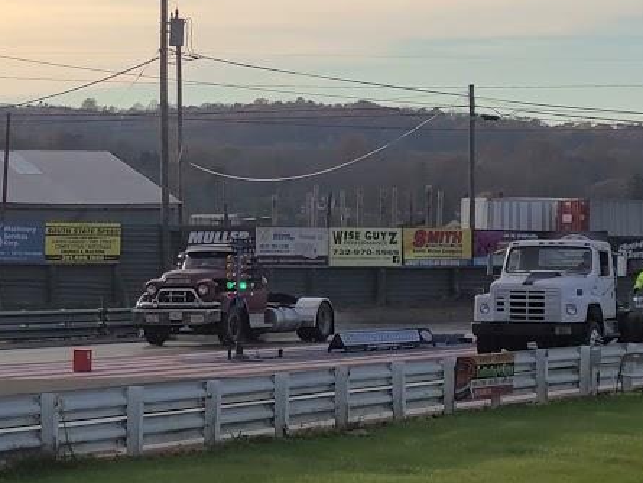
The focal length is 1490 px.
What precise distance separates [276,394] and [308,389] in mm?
714

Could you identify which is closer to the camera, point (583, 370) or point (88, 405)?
point (88, 405)

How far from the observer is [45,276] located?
4877 cm

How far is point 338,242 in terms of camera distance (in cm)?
5247

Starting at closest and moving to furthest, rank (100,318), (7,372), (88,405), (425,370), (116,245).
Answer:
(88,405), (425,370), (7,372), (100,318), (116,245)

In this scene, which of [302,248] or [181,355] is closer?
[181,355]

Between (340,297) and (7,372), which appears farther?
(340,297)

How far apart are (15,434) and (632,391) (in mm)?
12248

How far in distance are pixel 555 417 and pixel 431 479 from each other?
6302 mm

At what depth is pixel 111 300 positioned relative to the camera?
162 ft

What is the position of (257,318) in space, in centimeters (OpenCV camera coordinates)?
(-141, 171, 3285)

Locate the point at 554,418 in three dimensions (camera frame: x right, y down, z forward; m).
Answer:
(3.11, 2.37, 19.87)

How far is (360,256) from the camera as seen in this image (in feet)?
173

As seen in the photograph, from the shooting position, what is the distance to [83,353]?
25.9 metres

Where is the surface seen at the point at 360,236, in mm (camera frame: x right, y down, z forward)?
(1389, -180, 52879)

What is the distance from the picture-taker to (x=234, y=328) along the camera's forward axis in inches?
1245

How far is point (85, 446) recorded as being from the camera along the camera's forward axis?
1537 centimetres

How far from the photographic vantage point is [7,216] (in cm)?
6677

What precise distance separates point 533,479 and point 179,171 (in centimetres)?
4773

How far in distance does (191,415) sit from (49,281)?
3312 centimetres

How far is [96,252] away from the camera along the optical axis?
1953 inches

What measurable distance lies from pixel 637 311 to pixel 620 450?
44.5 feet

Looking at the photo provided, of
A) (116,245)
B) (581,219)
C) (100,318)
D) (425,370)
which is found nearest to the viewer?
(425,370)
